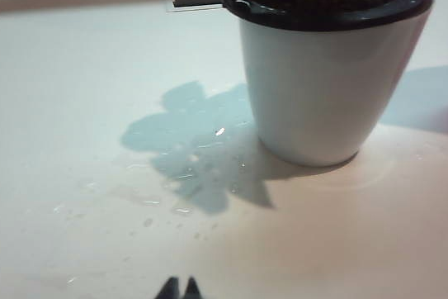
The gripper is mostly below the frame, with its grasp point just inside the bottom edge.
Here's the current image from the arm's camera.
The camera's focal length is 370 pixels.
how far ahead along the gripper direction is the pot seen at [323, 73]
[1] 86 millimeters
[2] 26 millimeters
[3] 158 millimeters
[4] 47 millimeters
[3]

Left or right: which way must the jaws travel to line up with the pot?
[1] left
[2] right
[2]

